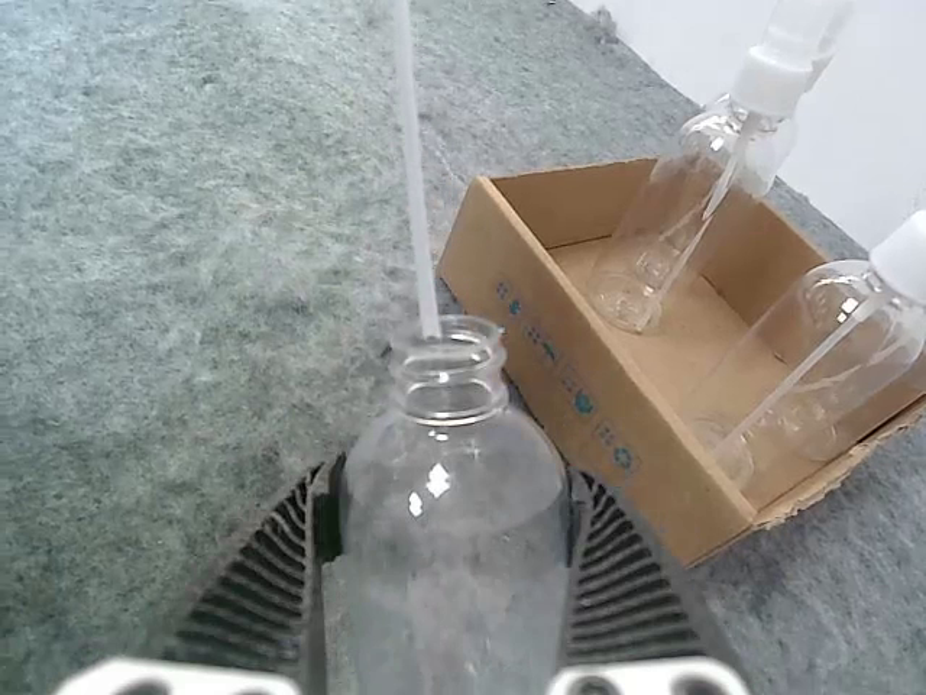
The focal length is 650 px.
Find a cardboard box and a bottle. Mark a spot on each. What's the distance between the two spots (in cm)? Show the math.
Cardboard box: pixel (602, 387), depth ~ 21.8 cm
Bottle: pixel (455, 500), depth ~ 10.7 cm
Gap across the image ~ 4.8 cm
Depth gap = 21.8 - 10.7 = 11.1 cm
Total distance = sqrt(gap across the image**2 + depth gap**2) = sqrt(4.8**2 + 11.1**2) = 12.1 cm
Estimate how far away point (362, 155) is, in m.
0.287
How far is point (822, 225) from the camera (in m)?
0.467
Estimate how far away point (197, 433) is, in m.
0.195
